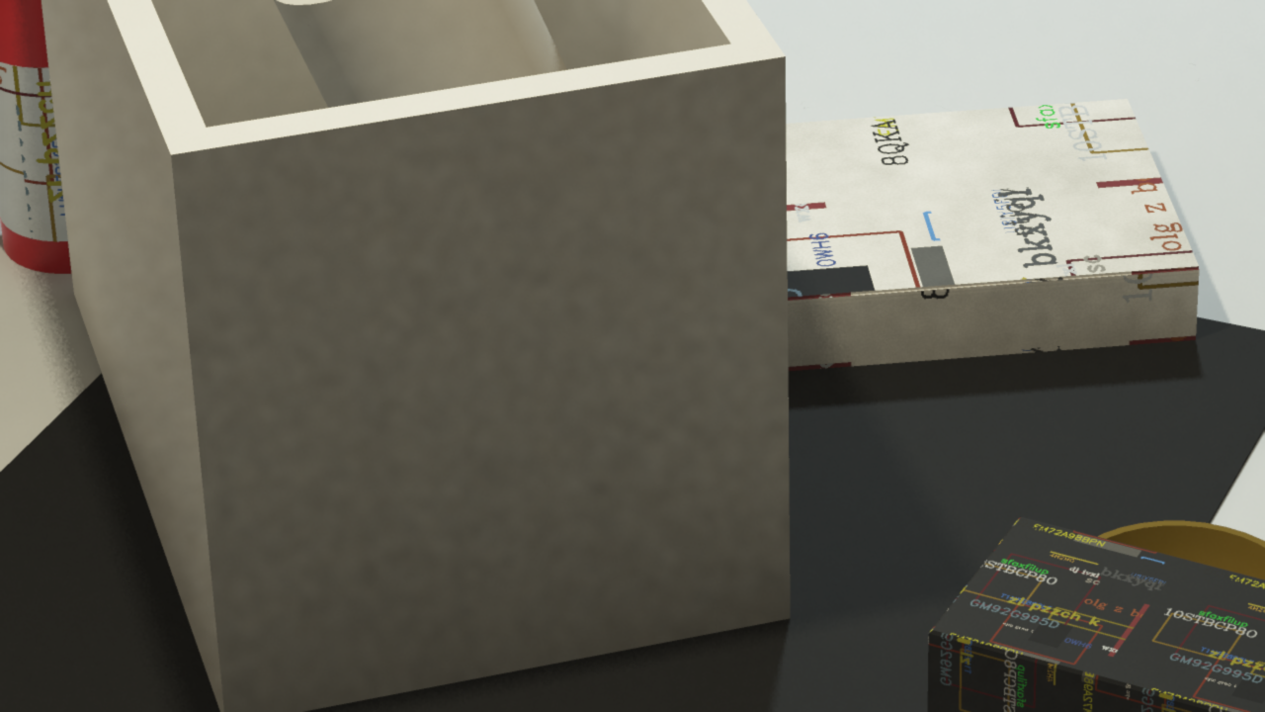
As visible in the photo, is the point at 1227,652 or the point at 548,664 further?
the point at 548,664

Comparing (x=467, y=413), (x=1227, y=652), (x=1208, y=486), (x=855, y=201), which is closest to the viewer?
(x=1227, y=652)

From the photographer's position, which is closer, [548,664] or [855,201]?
[548,664]

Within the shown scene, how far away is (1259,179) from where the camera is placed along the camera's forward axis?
172.7 cm

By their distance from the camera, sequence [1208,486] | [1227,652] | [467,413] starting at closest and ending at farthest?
[1227,652] → [467,413] → [1208,486]

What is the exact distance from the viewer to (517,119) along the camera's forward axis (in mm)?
1338

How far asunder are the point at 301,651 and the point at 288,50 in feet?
0.992

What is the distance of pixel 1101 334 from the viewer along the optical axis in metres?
1.613

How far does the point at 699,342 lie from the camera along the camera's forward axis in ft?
4.594

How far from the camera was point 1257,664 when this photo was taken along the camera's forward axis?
1066 millimetres

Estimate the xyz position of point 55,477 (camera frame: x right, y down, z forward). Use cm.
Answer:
(-21.3, 4.5, 155.8)

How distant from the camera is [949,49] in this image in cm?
183.1

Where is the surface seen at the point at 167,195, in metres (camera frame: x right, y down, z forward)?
(-0.147, -0.051, 1.334)

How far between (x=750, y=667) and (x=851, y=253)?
229 millimetres

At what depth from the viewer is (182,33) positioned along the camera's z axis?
1611mm

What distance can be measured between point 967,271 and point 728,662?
0.227 metres

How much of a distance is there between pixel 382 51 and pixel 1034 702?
44.8 cm

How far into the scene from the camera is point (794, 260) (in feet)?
5.296

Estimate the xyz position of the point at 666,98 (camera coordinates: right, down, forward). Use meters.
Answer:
(0.011, -0.082, 1.349)

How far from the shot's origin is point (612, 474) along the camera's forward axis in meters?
1.417

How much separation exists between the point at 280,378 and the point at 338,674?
121mm

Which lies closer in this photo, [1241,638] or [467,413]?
[1241,638]

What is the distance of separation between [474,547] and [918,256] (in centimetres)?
27.5
